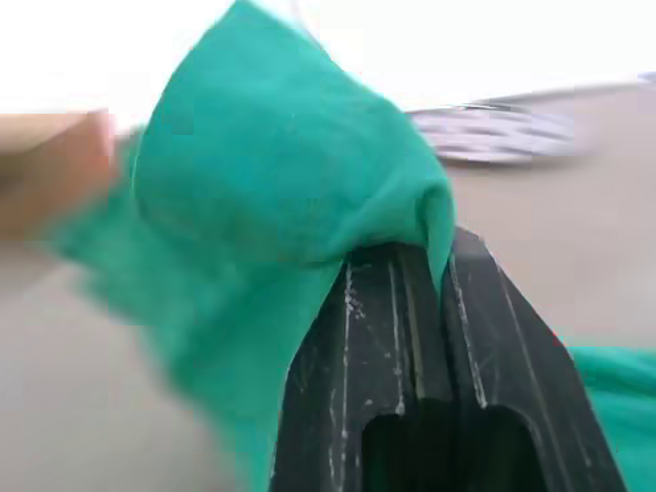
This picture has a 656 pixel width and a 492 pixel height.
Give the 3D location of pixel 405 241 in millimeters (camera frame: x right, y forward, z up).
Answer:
(12, 78, 1)

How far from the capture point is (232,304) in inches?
4.36

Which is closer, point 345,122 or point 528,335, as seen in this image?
point 528,335

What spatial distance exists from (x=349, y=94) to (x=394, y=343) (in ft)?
0.155

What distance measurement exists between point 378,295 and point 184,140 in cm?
4.5

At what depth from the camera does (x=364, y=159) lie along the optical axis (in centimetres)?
8.1

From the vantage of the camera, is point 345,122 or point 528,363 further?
point 345,122

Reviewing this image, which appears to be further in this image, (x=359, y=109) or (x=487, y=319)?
(x=359, y=109)

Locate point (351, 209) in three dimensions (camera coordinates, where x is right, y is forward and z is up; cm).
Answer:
(0.4, 7.9, 0.6)

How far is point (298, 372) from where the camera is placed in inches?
2.43

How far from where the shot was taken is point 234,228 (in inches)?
3.53

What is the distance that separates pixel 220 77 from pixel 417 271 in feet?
0.169

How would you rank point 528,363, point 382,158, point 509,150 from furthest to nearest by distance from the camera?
point 509,150, point 382,158, point 528,363

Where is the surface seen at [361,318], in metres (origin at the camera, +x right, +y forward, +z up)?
(0.004, 0.065, -0.009)

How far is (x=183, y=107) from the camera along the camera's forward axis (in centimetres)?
9.0

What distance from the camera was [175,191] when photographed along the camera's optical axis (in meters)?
0.091

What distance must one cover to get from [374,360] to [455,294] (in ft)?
0.046

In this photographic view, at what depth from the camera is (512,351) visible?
6.1 centimetres

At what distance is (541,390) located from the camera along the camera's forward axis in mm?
57

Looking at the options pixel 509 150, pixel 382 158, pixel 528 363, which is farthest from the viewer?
pixel 509 150

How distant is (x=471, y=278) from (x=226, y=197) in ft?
0.140

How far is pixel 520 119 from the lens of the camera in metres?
0.707

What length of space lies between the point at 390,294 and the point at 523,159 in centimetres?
55.2
